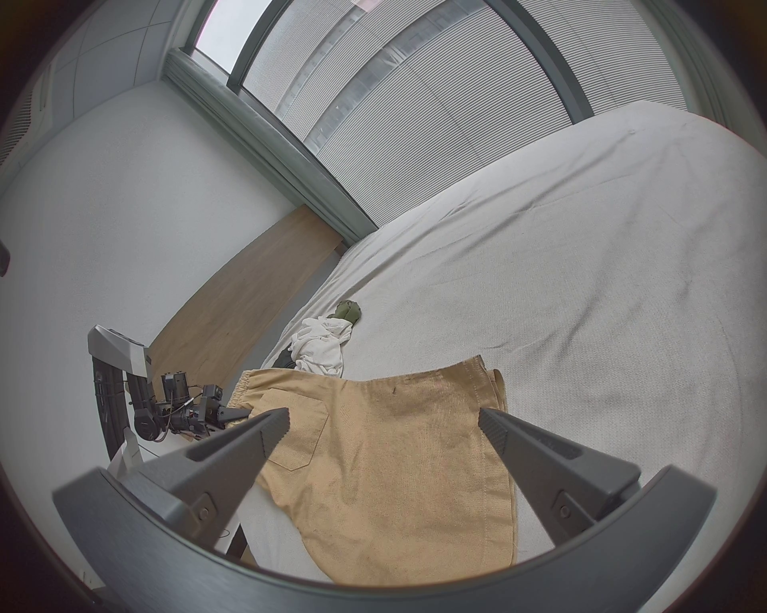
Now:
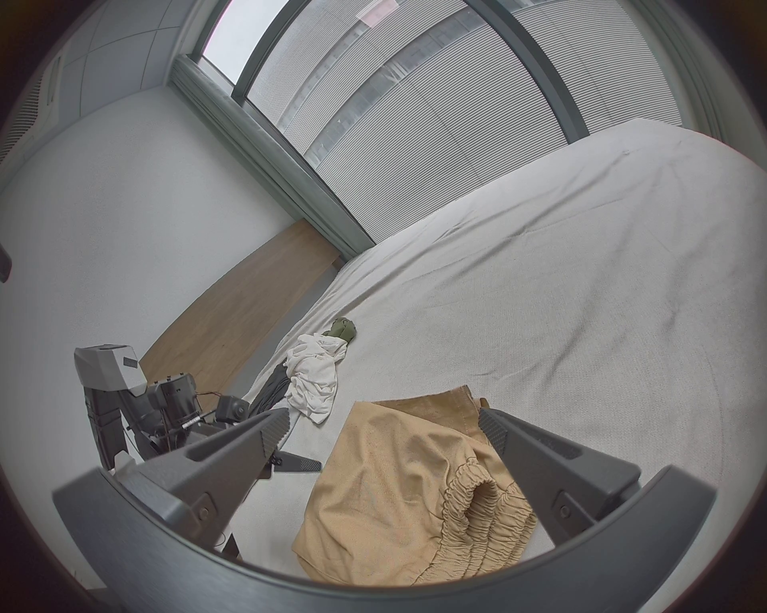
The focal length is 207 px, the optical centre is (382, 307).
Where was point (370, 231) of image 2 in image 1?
[373, 215]
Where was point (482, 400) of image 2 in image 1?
[495, 371]
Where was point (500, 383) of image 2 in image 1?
[513, 355]
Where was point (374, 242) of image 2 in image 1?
[377, 226]
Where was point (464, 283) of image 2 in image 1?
[471, 259]
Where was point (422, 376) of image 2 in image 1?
[430, 352]
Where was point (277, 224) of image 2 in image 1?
[278, 211]
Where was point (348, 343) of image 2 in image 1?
[353, 324]
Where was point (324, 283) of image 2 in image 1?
[327, 268]
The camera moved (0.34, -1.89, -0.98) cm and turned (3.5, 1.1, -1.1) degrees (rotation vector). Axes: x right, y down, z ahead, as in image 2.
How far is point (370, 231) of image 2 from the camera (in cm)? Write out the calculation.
Match in image 1: (373, 215)
Lens distortion: small
Without the rotation = (373, 215) rotated by (-3.5, -1.1, 1.1) degrees = (371, 229)
Disparity in y = 229 − 231 = -2 px, too small to triangulate
Estimated depth ≈ 139.5 cm
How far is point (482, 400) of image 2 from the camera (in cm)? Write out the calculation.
Match in image 1: (495, 371)
Lens distortion: too large to triangulate
Estimated depth ≈ 19.6 cm
